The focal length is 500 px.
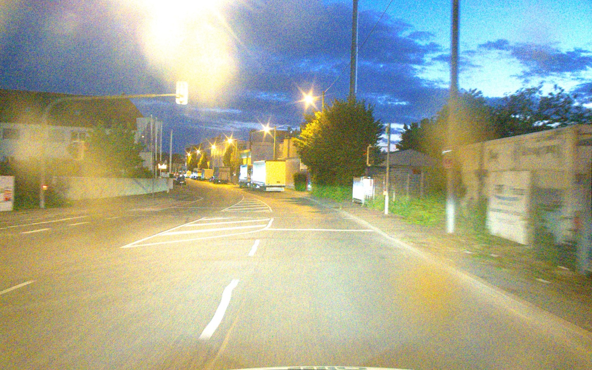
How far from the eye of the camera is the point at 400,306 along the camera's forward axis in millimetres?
6444

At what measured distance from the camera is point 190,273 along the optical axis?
340 inches

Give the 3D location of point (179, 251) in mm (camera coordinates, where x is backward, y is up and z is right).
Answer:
(-11364, -1518, -2765)

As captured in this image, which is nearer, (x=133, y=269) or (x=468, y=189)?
(x=133, y=269)

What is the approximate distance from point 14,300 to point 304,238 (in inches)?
353

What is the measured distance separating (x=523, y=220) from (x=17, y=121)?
6619 centimetres

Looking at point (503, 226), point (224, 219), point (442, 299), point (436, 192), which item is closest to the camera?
point (442, 299)

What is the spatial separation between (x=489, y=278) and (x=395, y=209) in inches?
641

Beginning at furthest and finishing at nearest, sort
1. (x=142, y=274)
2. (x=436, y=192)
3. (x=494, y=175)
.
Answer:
(x=436, y=192), (x=494, y=175), (x=142, y=274)

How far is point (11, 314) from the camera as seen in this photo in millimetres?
5864

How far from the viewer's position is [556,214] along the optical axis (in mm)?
10984

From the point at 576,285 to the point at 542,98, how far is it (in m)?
31.4

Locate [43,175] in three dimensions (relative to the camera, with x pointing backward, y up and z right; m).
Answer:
(-23.92, 0.31, -12.35)

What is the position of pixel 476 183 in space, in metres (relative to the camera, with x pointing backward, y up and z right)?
(-15.59, -0.04, 5.50)

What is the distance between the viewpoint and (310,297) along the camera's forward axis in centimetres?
685

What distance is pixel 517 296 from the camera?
6.74 metres

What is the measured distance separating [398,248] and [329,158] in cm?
2788

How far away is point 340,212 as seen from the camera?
28.3 m

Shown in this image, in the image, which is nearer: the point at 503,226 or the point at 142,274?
the point at 142,274

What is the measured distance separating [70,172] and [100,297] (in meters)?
24.8

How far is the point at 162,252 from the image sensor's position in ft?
37.0

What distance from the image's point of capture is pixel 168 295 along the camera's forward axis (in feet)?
22.6

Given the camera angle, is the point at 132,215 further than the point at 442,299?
Yes
